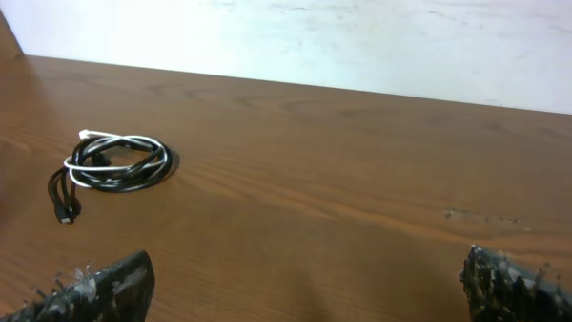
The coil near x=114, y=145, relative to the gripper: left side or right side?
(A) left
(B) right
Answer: (A) left
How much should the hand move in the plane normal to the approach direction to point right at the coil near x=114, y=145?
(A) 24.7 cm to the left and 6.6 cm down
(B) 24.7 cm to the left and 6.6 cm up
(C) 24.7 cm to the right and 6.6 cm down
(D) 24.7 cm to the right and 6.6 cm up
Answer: (A) 24.7 cm to the left and 6.6 cm down
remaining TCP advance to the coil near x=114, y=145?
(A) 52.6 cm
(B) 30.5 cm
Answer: (B) 30.5 cm
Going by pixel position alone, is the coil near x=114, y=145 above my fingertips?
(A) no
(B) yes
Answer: (B) yes
